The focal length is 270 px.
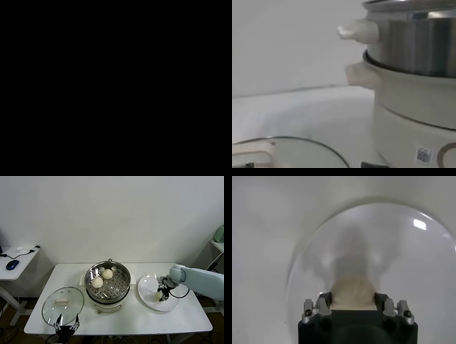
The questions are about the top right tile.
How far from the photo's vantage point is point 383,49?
1.075 ft

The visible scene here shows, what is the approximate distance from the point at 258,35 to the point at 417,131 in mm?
508

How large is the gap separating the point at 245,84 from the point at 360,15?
0.35 metres

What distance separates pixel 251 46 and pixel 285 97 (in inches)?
6.43

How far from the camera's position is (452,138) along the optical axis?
0.29m

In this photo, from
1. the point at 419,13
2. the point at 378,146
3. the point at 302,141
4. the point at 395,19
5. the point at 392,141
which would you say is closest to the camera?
the point at 419,13

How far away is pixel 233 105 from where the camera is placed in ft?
2.17

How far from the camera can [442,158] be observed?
30.2cm

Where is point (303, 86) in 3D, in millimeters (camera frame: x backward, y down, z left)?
(-728, 7, 112)

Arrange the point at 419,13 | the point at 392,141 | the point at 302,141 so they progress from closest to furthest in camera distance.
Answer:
1. the point at 419,13
2. the point at 392,141
3. the point at 302,141

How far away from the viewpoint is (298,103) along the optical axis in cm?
64.0

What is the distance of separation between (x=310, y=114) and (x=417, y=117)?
30.3 centimetres

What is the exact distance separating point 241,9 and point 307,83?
254 millimetres

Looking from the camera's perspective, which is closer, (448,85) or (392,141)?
(448,85)

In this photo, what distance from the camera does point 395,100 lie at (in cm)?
32.9

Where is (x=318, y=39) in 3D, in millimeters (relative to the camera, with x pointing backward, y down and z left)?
(-696, -114, 69)

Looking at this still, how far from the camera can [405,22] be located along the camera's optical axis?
29.1 cm

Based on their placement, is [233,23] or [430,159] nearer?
[430,159]

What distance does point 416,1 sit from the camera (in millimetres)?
276

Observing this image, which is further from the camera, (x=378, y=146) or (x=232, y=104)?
(x=232, y=104)

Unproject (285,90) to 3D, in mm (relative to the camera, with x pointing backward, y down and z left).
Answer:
(-726, 18, 164)

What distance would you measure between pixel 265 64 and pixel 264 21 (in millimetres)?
112

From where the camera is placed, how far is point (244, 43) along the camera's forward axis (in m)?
0.68
